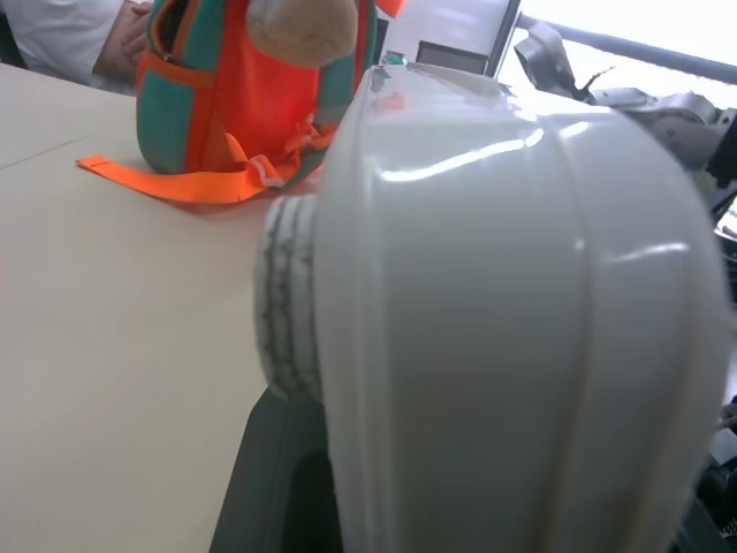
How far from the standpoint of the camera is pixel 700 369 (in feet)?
0.16

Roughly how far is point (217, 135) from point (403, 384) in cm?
33.4

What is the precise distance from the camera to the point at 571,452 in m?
0.05

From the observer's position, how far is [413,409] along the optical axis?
0.05 meters

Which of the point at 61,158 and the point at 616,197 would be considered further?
the point at 61,158

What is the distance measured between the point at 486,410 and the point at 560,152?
0.03 m

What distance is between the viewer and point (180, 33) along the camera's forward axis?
29.8cm

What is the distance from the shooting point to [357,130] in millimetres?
64

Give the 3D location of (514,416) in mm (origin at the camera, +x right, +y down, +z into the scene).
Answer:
(16, 15, 50)

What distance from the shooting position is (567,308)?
50 millimetres

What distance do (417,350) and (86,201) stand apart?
0.32 metres

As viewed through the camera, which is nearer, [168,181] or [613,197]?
[613,197]

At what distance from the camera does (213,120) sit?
13.13 inches

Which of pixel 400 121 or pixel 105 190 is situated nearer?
pixel 400 121

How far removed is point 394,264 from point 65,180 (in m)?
0.35

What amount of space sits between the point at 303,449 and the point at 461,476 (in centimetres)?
2.3

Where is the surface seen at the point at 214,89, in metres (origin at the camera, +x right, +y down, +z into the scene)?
(-0.109, -0.134, 0.319)

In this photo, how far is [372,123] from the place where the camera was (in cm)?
6.5

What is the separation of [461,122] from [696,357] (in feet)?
0.14

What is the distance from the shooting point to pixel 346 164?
58 millimetres

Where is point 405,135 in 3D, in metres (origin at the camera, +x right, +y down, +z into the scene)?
(0.005, -0.019, 0.061)
